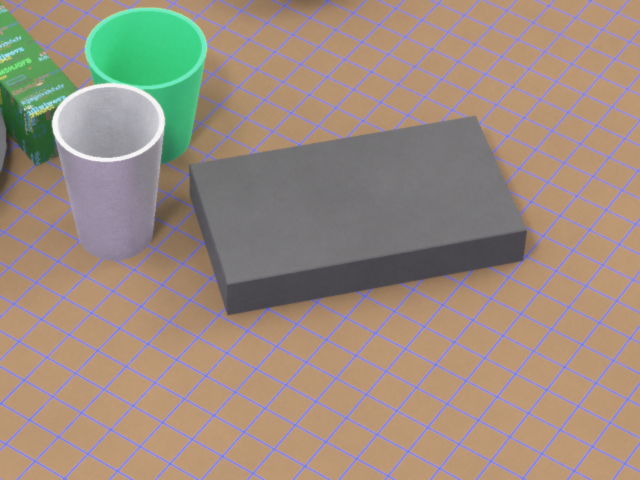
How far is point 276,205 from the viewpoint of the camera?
141.5 centimetres

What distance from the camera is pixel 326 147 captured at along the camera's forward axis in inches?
57.16

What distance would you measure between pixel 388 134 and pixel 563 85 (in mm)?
153

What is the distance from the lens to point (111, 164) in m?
1.343

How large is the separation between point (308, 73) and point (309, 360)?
0.850 ft

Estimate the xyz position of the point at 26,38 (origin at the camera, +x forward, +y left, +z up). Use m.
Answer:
(1.493, 0.197, 0.135)

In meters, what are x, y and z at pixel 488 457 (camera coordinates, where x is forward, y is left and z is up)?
(1.321, -0.100, -0.129)

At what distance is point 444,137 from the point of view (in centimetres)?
146.1

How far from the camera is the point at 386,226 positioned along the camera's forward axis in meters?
1.405

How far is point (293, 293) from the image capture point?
1392 millimetres

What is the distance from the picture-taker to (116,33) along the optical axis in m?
1.466

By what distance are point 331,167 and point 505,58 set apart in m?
0.190

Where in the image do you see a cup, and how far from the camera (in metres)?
(151, 62), 1.489 metres

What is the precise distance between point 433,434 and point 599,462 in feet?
0.328

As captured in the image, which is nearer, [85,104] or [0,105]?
[85,104]

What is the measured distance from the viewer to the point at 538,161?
4.891ft
